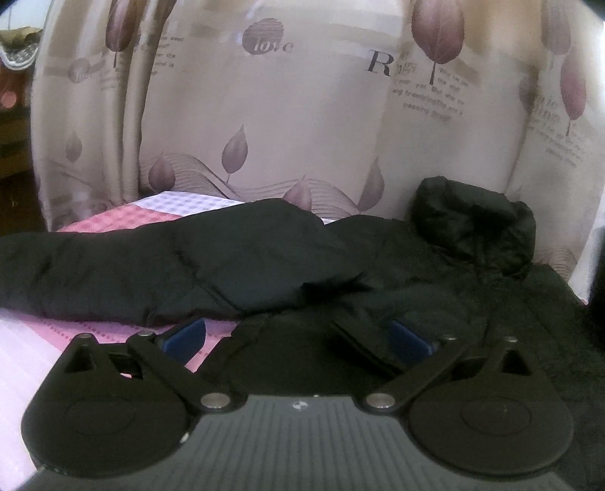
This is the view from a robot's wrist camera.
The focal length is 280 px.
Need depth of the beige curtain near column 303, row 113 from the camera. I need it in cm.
43 cm

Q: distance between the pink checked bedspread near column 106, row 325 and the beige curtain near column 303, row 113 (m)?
0.42 m

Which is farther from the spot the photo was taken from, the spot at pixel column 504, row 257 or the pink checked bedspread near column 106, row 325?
the spot at pixel column 504, row 257

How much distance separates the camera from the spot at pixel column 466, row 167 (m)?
0.37 m

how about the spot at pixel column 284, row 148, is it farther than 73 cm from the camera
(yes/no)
no

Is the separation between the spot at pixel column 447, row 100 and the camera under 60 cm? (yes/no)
yes

